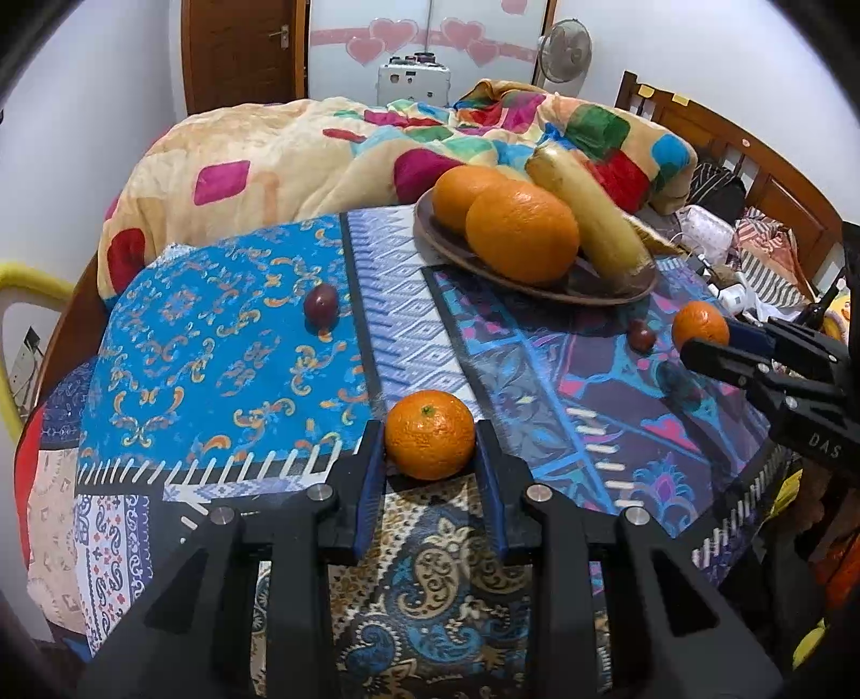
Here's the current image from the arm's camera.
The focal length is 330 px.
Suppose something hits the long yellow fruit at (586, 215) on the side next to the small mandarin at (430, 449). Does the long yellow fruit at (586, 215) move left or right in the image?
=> right
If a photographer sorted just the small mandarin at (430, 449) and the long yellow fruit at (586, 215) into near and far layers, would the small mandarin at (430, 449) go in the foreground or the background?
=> the foreground
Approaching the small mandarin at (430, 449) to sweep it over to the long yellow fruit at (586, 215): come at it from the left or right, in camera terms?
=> left
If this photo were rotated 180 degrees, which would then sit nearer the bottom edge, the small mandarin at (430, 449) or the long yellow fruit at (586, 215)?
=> the long yellow fruit
